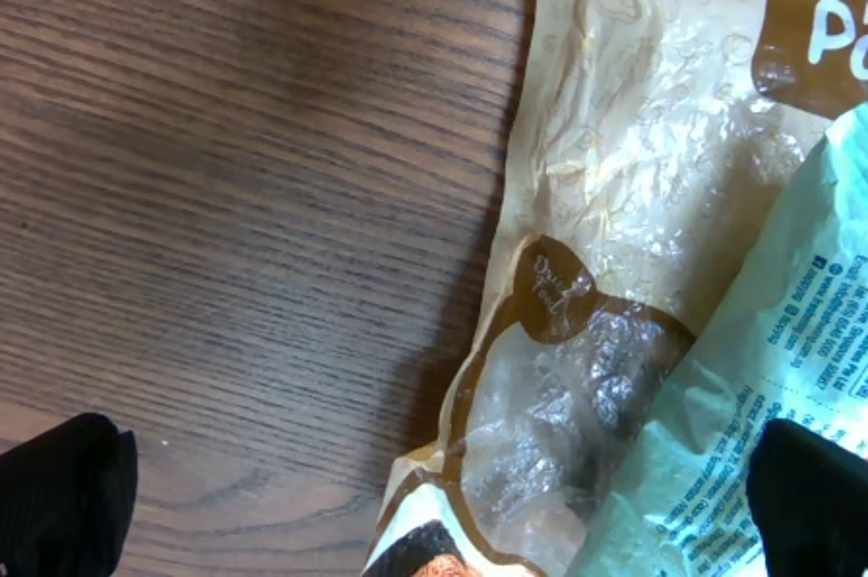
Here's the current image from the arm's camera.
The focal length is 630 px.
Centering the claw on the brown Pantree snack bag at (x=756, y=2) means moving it 2.4 inches right and 2.3 inches up.
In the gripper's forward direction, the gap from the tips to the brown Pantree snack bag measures 1.9 inches.
